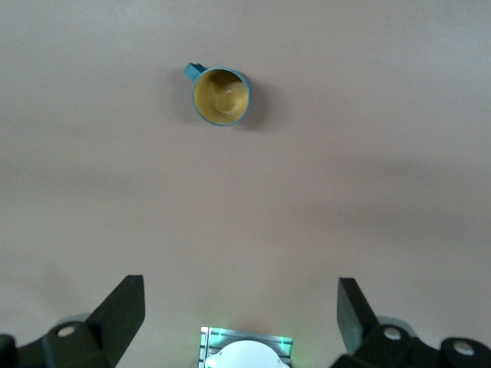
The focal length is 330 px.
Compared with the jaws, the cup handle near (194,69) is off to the left.
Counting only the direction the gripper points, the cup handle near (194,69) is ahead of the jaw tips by 32.9 centimeters.
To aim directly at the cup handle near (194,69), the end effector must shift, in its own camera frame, up.
